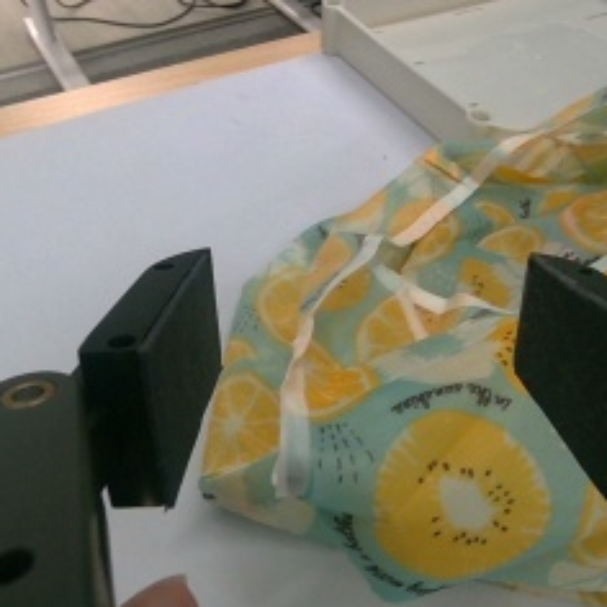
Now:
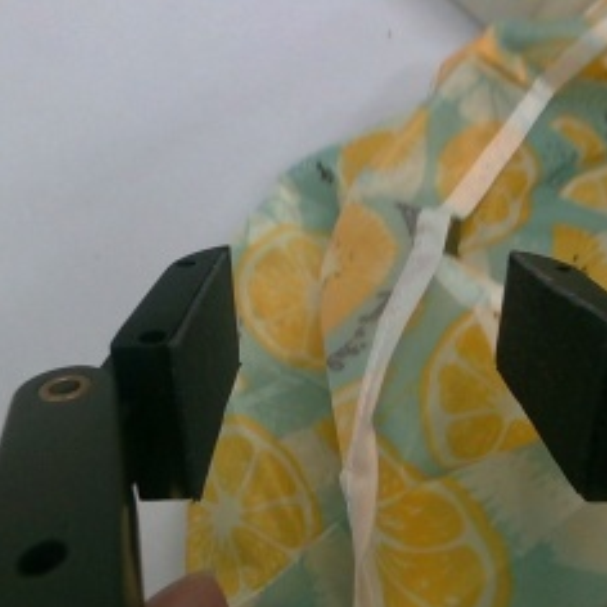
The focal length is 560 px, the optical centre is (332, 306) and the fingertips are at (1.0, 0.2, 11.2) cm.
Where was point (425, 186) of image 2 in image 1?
[380, 231]
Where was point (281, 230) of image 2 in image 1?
[292, 268]
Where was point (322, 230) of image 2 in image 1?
[312, 258]
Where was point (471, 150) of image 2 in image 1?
[414, 213]
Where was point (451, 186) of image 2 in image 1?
[397, 232]
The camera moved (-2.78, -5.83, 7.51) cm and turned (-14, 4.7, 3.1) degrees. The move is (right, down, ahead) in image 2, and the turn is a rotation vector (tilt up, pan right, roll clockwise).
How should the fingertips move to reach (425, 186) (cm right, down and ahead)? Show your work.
Match in image 1: (380, 231)
Lens distortion: small
With the camera's turn undone = (380, 231) rotated by (14, -4.7, -3.1) degrees = (327, 83)
Parallax in y = 83 - 186 = -103 px
Pixels from centre = 83 - 306 = -223 px
Depth = (focal length × move down - pixels from centre × move ahead) / parallax = (560 × (-5.83) - (-223) × 7.51) / (-103) = (-3264.8 - (-1674.73)) / (-103) = -1590.07 / (-103) = 15.4 cm
Right of the camera = (x - centre x) × depth / focal length = (425 - 332) × 15.4 / 560 = 2.6 cm
Down from the camera = (y - centre y) × depth / focal length = (186 - 306) × 15.4 / 560 = -3.3 cm
From the fingertips = (right, down, depth) - fingertips = (2.6, -3.3, 15.4) - (1.0, 0.2, 11.2) = (1.6, -3.5, 4.2) cm
Between the fingers? no
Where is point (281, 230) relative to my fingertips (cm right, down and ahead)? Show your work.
Match in image 1: (292, 268)
Lens distortion: small
With the camera's turn undone = (292, 268) rotated by (14, -4.7, -3.1) degrees = (236, 128)
Parallax in y = 128 - 230 = -102 px
Pixels from centre = 128 - 306 = -178 px
Depth = (focal length × move down - pixels from centre × move ahead) / parallax = (560 × (-5.83) - (-178) × 7.51) / (-102) = (-3264.8 - (-1336.78)) / (-102) = -1928.02 / (-102) = 18.9 cm
Right of the camera = (x - centre x) × depth / focal length = (281 - 332) × 18.9 / 560 = -1.7 cm
Down from the camera = (y - centre y) × depth / focal length = (230 - 306) × 18.9 / 560 = -2.6 cm
From the fingertips = (right, down, depth) - fingertips = (-1.7, -2.6, 18.9) - (1.0, 0.2, 11.2) = (-2.7, -2.8, 7.7) cm
Between the fingers? no
